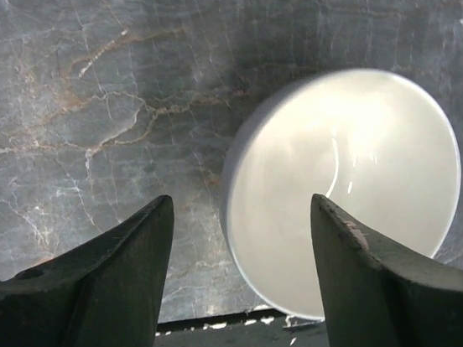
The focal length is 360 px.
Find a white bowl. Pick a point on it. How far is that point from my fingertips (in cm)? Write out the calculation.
Where the fingertips would meet: at (239, 205), depth: about 14.9 cm
White bowl: at (349, 139), depth: about 21.6 cm
Forward = object depth - fingertip depth = 21.6 - 14.9 = 6.7 cm
Right of the fingertips: about 6.4 cm
Down from the fingertips: about -3.1 cm
Distance = sqrt(forward^2 + right^2 + down^2) = sqrt(6.7^2 + 6.4^2 + (-3.1)^2) = 9.8 cm
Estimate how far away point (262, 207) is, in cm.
22.0
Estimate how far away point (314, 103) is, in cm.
21.0
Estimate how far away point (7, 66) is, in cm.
16.8
